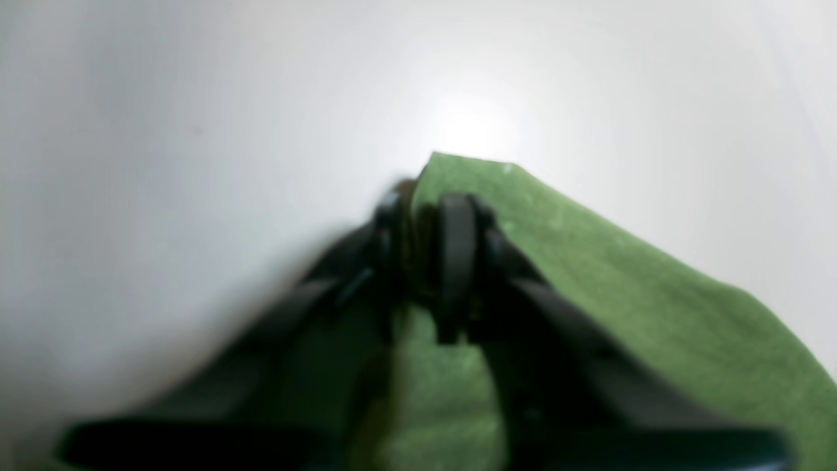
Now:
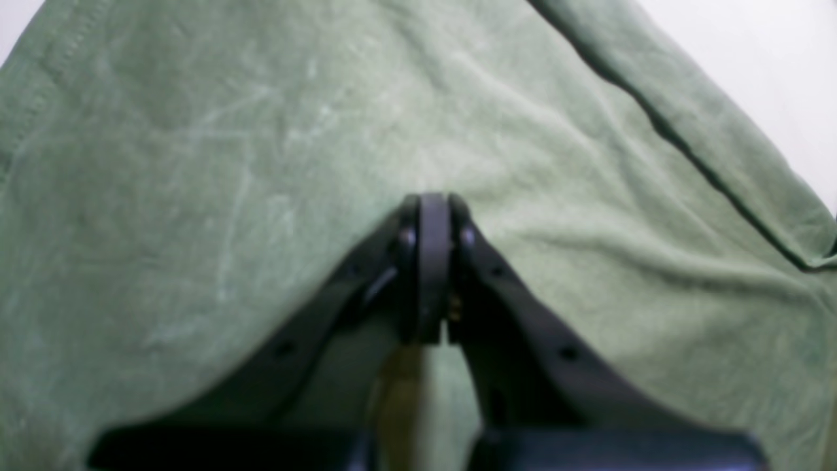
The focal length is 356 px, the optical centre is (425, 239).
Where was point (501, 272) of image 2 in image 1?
on the gripper
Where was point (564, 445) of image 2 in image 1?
on the gripper
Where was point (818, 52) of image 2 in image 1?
out of view
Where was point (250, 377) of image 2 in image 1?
on the gripper
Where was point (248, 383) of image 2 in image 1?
on the gripper
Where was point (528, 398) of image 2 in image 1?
on the gripper
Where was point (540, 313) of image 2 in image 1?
on the gripper
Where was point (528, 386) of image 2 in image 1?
on the gripper
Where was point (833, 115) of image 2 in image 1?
out of view
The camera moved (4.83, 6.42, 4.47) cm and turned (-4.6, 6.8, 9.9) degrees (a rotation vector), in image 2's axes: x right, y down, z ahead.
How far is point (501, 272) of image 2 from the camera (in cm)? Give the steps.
Same point in image 1: it moves with the camera, so can't triangulate
Depth ≈ 8.8 cm
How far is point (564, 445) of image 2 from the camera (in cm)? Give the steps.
Same point in image 1: it moves with the camera, so can't triangulate
Depth ≈ 3.9 cm
